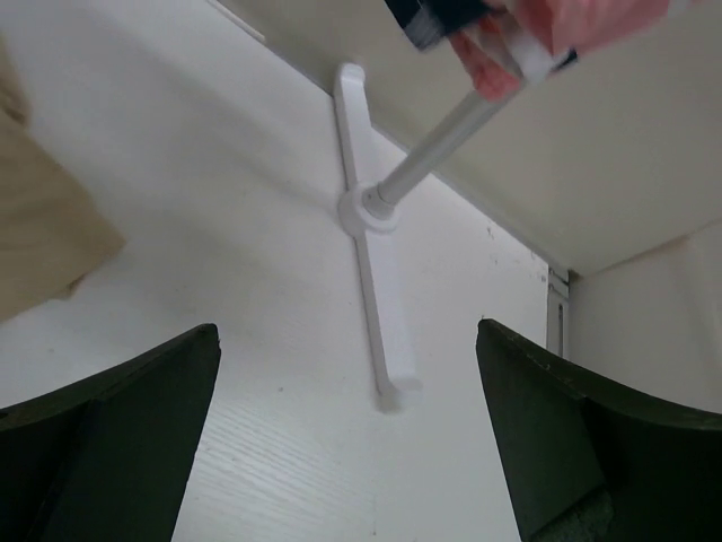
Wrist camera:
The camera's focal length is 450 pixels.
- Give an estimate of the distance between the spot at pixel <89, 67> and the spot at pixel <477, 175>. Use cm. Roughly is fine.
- 43 cm
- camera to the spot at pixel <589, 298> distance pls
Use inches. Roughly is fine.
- 25 in
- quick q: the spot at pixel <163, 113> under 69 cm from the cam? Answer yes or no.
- Yes
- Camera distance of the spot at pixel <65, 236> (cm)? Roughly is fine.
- 28 cm
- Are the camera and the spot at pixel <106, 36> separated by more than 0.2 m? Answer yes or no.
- Yes
